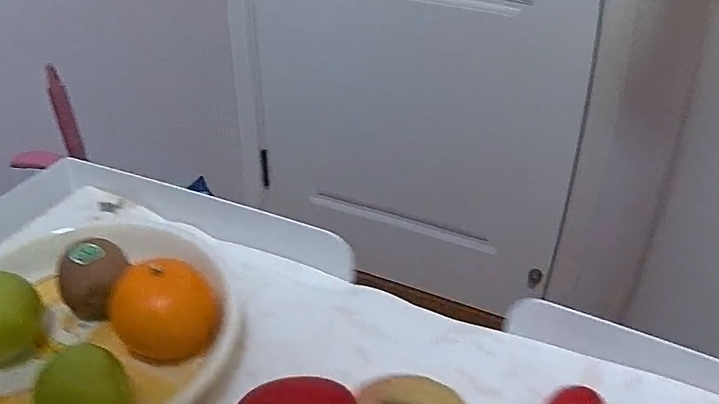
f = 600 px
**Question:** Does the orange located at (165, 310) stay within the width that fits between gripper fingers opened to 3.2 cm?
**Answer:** No.

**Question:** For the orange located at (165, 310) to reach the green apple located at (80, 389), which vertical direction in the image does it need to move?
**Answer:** Down.

